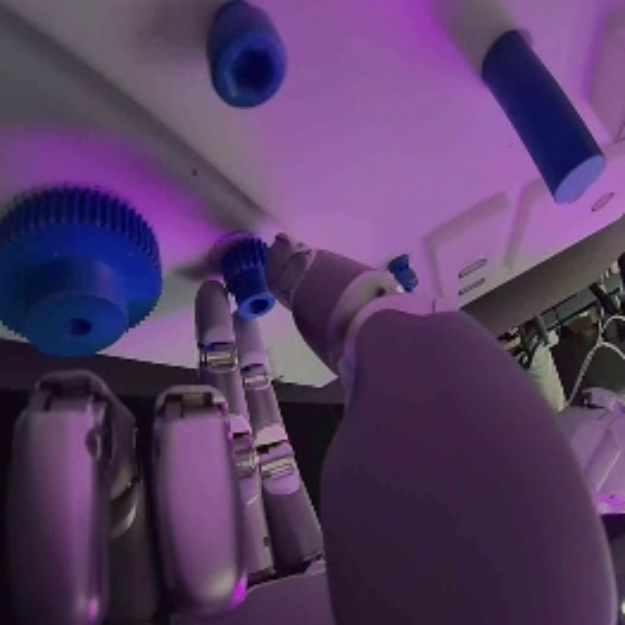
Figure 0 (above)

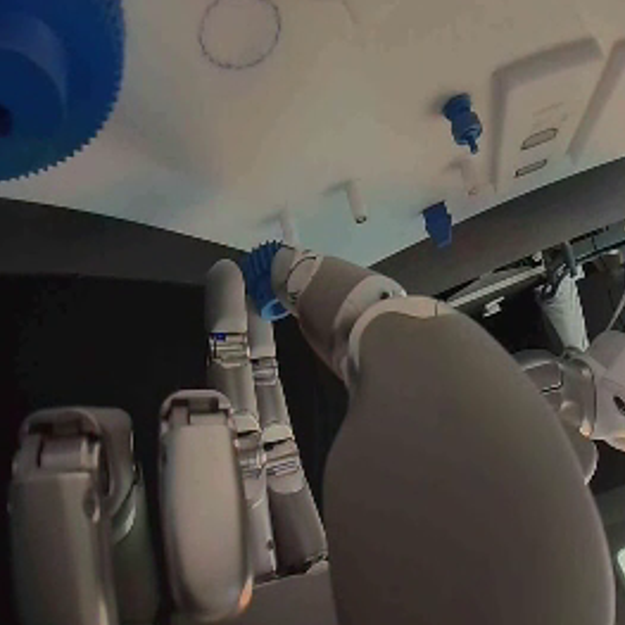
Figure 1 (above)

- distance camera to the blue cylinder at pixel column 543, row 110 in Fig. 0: 6.5 cm
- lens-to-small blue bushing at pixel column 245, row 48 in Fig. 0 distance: 4.8 cm
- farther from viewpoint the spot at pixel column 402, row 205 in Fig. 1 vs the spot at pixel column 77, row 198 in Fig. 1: the spot at pixel column 402, row 205 in Fig. 1
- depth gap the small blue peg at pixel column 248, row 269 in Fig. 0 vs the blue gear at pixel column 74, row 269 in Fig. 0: 4.9 cm
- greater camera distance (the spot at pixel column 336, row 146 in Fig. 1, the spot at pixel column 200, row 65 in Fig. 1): the spot at pixel column 336, row 146 in Fig. 1
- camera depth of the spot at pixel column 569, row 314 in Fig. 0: 112.8 cm
